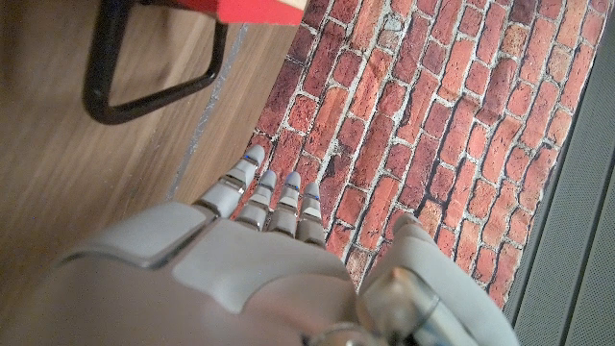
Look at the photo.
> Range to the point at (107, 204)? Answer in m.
0.169 m.
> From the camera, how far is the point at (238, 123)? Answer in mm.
394 mm.
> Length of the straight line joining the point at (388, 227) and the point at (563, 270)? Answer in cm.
116.1 cm.
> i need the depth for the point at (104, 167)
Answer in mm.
153 mm.
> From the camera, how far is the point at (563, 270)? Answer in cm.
103.9 cm.
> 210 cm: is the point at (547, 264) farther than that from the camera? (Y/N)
N.
